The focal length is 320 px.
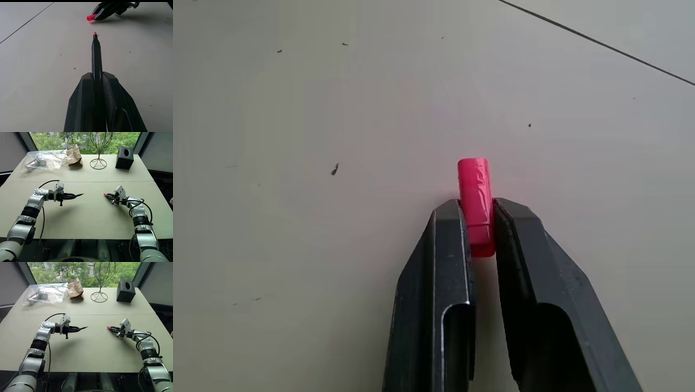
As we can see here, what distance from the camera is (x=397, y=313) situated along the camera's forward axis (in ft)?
0.20

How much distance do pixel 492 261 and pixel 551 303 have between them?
0.05 m

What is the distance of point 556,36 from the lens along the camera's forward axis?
18.0 centimetres

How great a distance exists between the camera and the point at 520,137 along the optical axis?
136mm

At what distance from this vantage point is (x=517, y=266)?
67 mm

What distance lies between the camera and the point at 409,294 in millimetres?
64

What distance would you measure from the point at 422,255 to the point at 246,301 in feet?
0.21

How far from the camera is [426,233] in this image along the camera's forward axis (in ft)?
0.25

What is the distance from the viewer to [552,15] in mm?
188

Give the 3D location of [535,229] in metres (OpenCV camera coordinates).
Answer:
(0.024, 0.008, 0.073)

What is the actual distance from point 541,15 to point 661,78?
0.244ft

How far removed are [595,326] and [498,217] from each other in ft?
0.12

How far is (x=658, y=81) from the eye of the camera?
0.16 meters

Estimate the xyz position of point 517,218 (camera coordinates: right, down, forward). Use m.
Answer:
(0.021, 0.005, 0.077)

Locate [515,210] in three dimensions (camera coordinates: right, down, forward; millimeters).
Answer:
(22, 4, 83)

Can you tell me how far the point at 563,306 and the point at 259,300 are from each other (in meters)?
0.09

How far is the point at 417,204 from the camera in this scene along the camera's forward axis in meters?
0.12
